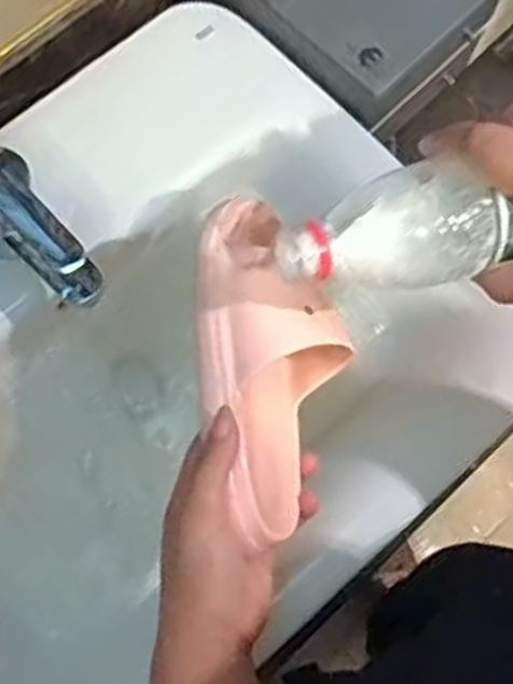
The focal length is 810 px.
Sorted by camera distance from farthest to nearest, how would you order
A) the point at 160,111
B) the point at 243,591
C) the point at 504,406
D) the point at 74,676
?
the point at 160,111
the point at 504,406
the point at 74,676
the point at 243,591

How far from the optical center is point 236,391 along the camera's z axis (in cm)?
45.9

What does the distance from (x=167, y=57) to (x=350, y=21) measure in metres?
0.152

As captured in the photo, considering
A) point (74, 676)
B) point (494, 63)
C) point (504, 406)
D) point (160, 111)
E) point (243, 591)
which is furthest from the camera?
point (494, 63)

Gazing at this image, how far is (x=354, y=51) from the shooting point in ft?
2.171

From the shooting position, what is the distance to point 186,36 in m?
0.682

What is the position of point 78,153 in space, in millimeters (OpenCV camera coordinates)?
(-151, -159, 684)

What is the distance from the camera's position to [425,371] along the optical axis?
0.651m

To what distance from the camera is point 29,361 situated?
63.0cm

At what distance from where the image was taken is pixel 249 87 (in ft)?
2.240

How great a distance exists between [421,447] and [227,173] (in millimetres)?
272

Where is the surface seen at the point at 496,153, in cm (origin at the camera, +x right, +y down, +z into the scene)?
(11.3, -8.9, 39.5)

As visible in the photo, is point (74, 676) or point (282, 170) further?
point (282, 170)

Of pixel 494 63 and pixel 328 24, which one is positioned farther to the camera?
pixel 494 63

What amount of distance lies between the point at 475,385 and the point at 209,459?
0.271 metres

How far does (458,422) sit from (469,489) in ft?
2.471

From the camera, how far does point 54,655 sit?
568 mm

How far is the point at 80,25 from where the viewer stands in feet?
2.282

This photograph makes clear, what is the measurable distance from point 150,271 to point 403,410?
236 millimetres

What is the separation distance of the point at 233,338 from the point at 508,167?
17.0 cm

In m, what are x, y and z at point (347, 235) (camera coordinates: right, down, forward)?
(0.048, -0.056, 0.433)

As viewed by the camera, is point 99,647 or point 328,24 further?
point 328,24

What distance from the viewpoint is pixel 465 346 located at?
0.644 m
